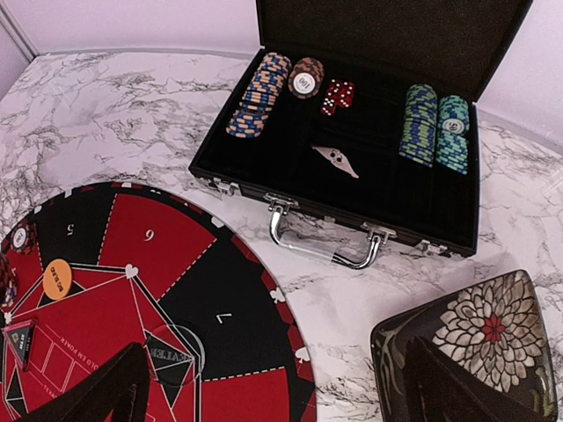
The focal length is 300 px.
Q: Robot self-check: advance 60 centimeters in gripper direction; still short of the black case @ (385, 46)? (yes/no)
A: no
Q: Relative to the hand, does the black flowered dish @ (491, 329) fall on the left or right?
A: right
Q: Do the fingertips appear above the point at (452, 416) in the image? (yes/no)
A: yes
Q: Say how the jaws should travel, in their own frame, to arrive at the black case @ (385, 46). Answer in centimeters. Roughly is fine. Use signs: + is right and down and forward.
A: (14, -13, 30)
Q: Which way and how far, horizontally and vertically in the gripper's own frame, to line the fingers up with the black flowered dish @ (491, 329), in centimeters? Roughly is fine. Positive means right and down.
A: (22, 12)
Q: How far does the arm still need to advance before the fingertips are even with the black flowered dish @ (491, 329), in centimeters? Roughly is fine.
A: 9
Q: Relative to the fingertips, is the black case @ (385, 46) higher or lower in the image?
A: higher
